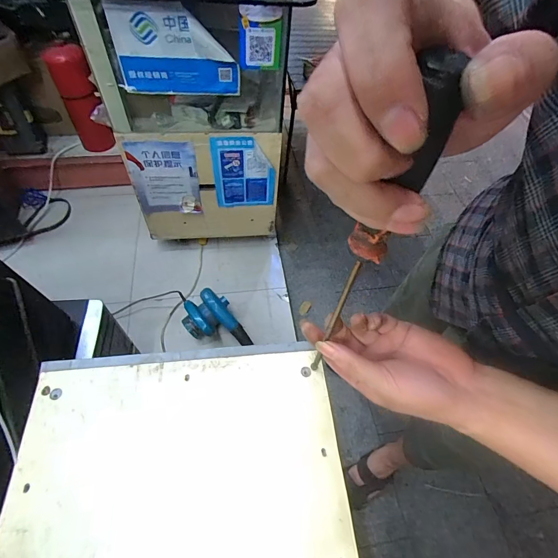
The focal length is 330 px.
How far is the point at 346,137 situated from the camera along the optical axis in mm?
122

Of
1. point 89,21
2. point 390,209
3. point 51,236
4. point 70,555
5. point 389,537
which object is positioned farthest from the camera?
point 51,236

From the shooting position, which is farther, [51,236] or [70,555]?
[51,236]

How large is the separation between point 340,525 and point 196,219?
3.706 feet

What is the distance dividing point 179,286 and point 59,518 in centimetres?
111.8

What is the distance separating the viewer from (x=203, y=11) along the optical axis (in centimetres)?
75.3

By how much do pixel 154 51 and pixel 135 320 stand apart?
83.7 centimetres

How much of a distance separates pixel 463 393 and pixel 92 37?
1.003m

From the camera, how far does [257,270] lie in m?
1.374

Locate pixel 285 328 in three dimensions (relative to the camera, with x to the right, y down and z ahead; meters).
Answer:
(0.026, 0.190, 1.292)

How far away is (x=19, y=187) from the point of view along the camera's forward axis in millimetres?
1446

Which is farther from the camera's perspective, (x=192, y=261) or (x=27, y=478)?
(x=192, y=261)

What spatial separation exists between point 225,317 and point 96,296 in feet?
1.814

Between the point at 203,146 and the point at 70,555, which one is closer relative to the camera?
the point at 70,555

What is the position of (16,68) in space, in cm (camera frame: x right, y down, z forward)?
(-98.0, -78.3, 124.8)

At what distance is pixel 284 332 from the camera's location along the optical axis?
1.288 m

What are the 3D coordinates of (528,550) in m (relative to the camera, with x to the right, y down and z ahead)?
(0.767, 0.834, 1.029)

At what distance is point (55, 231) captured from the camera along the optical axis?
141.9cm

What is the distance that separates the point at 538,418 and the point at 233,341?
38.90 inches

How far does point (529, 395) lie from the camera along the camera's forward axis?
28.8 centimetres

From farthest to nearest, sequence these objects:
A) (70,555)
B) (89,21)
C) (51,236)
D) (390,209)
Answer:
(51,236) > (89,21) > (70,555) > (390,209)

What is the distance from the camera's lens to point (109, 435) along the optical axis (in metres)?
0.337

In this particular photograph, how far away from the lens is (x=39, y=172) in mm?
1470
